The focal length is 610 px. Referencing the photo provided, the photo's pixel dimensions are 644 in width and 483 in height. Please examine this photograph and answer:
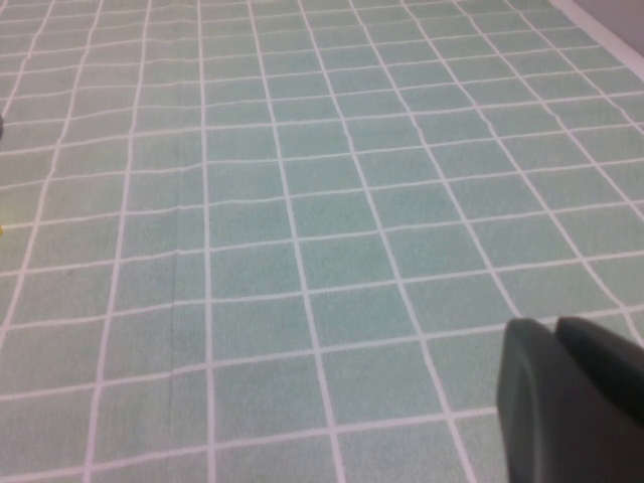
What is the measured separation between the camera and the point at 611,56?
51.3cm

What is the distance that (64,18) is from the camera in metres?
0.620

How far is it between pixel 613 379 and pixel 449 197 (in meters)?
0.285

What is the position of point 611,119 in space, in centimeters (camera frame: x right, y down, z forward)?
(20.7, -9.6, 43.8)

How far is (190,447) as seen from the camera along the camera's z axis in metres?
0.248

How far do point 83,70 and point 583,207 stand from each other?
41.3 centimetres

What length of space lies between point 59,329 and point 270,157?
17.7cm

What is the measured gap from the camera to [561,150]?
0.409 meters

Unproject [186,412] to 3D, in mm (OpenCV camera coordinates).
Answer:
(-57, 67, 260)

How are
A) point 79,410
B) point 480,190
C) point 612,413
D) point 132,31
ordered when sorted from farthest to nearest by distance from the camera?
point 132,31, point 480,190, point 79,410, point 612,413

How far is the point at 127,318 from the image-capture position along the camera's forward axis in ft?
0.991

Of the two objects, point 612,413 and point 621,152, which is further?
point 621,152

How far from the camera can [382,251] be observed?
335 mm

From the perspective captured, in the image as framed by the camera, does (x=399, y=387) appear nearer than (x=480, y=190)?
Yes

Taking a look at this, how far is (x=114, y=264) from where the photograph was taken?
33.2 centimetres

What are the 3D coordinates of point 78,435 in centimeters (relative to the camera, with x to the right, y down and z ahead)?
(-9.9, 7.5, 25.4)

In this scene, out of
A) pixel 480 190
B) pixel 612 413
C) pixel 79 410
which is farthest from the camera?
pixel 480 190

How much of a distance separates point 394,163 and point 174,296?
0.565 feet

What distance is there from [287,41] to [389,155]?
213mm

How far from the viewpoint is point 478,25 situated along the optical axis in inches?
22.60

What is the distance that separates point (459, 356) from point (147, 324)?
0.490 feet

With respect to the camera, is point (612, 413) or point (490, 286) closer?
point (612, 413)

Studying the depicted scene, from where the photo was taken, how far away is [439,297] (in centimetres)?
30.8
